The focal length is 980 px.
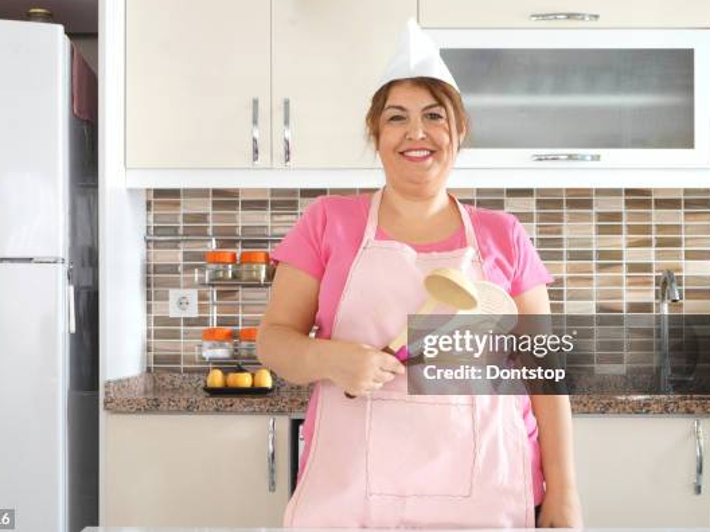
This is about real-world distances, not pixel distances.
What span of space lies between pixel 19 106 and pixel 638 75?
1.65m

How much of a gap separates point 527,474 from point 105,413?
1.41 metres

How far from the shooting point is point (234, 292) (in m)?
3.04

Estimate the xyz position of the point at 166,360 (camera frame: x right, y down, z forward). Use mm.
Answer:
(-588, 295, 3028)

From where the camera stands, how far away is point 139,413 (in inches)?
98.1

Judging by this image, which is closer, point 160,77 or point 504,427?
point 504,427

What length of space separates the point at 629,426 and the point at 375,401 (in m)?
1.23

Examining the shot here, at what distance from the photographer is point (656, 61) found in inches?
107

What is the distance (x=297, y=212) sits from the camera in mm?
3035

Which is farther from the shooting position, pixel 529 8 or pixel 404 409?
pixel 529 8

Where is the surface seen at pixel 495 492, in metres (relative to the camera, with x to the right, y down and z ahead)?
(0.20, 0.32, 1.38)

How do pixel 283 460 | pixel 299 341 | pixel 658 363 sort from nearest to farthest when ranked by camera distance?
pixel 299 341 → pixel 283 460 → pixel 658 363

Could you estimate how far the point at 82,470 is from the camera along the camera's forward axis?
2578mm

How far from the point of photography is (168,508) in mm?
2482

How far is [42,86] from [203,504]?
113 centimetres

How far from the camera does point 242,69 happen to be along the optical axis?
2.69 m

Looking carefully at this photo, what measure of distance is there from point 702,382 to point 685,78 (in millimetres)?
929

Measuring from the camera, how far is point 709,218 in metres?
3.04

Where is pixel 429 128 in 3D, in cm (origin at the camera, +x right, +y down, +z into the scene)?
(11, -21, 147)

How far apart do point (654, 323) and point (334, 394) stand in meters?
1.85

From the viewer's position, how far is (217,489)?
2479 millimetres

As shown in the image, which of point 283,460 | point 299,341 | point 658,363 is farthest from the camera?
point 658,363

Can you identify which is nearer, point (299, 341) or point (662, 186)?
point (299, 341)
